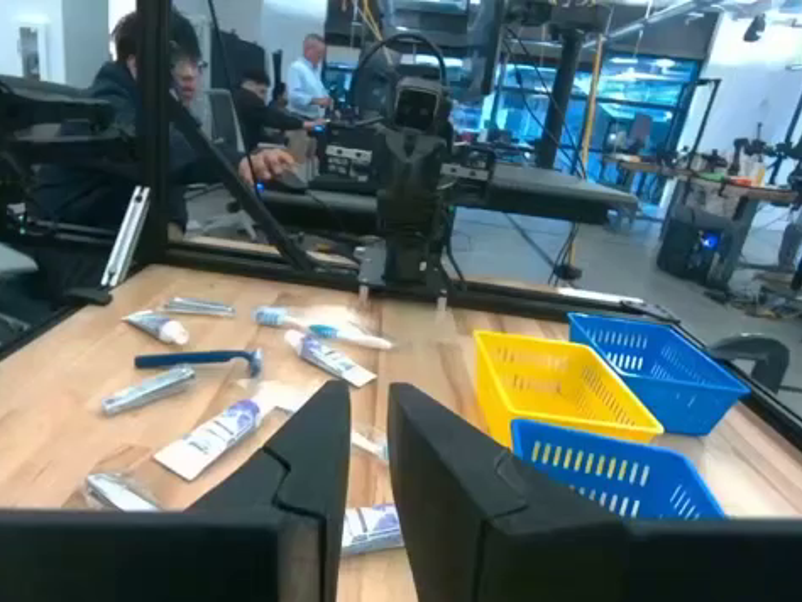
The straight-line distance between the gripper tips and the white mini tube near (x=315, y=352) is 43.6 cm.
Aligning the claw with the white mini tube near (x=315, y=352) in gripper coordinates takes 2.2 cm to the left and 17.7 cm down.
